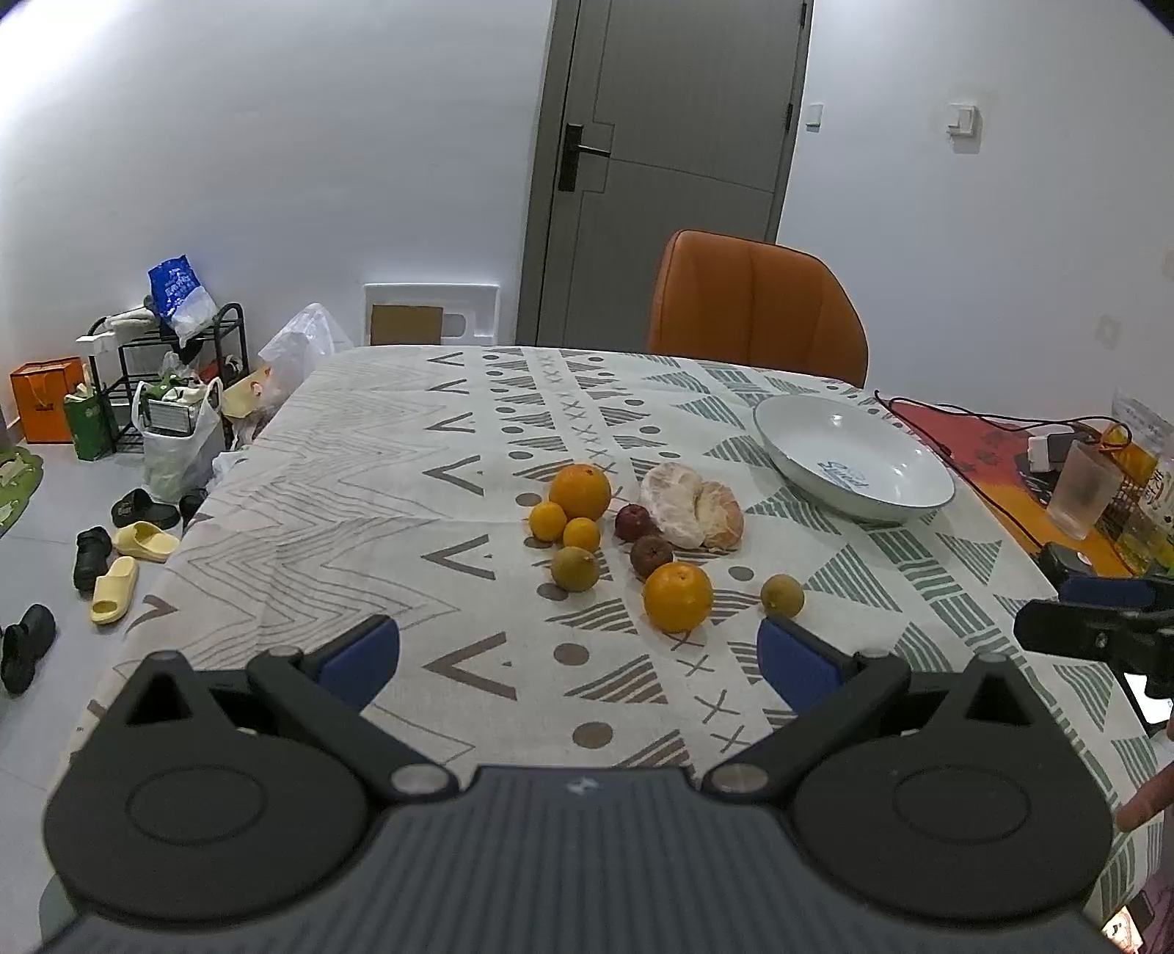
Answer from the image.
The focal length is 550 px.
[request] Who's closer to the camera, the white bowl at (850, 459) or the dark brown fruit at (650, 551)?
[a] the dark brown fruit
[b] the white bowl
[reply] a
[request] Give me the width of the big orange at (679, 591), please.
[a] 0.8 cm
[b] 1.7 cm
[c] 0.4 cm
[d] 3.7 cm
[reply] d
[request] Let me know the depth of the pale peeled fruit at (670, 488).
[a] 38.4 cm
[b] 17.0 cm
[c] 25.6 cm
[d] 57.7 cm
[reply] a
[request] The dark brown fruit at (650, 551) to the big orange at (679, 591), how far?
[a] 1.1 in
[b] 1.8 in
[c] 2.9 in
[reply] b
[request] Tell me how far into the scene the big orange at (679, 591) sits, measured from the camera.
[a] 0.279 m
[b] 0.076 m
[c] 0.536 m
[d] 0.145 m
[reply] a
